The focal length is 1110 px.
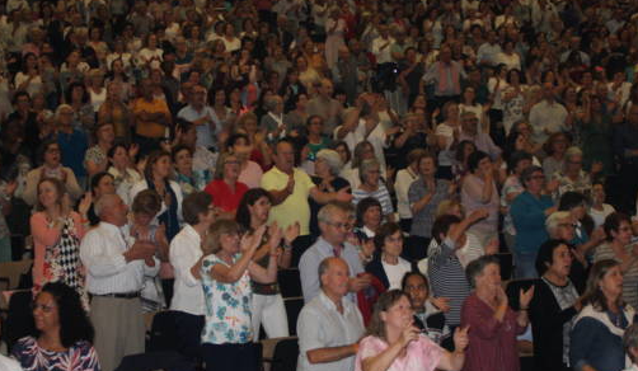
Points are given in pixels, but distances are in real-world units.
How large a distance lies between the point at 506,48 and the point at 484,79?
1.16m

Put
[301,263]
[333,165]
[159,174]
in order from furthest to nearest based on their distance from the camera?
[333,165]
[159,174]
[301,263]

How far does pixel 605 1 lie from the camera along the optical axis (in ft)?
62.0

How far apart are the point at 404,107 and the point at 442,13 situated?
3687 millimetres

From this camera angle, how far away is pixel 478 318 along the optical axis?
20.0 feet

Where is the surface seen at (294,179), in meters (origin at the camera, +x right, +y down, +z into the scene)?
(-0.20, -0.05, 9.03)

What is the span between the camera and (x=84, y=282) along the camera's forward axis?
6994 millimetres

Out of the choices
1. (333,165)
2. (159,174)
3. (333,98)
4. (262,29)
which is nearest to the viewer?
(159,174)

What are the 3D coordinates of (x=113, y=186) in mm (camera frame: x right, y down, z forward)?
(-1445, 5, 7846)

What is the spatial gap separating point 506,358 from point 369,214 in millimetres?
1858

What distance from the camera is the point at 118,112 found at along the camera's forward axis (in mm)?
11109

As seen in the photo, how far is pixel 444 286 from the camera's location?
24.1 feet

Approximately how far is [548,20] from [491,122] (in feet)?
17.4

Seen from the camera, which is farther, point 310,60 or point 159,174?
point 310,60

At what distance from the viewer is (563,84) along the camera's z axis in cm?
1380

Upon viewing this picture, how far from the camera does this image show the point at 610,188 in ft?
39.1

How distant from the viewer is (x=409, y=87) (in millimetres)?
14969

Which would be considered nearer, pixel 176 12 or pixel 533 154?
pixel 533 154

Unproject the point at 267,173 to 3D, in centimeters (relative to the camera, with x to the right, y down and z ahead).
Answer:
(-42, -10, 915)

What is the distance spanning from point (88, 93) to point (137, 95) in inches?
21.1

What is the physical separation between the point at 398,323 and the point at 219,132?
670 centimetres

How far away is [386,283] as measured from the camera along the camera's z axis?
23.0 feet

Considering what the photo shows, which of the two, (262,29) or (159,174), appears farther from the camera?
(262,29)
